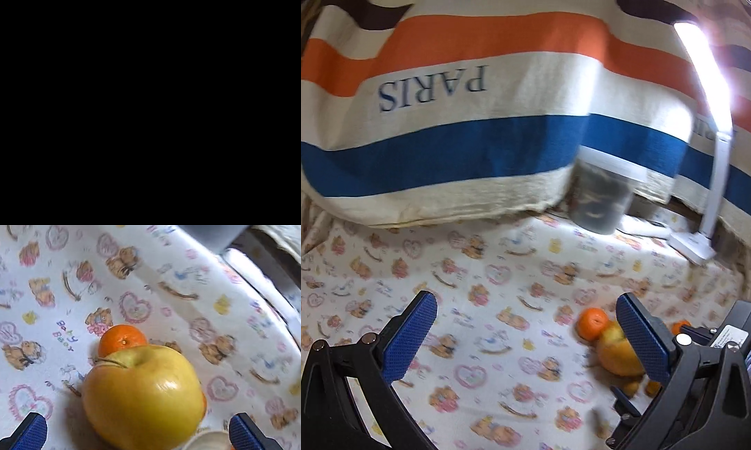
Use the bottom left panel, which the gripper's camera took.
- Judging by the image, how wide do you think the large yellow apple at (x=142, y=398) is?
[a] 5.4 in
[b] 3.3 in
- b
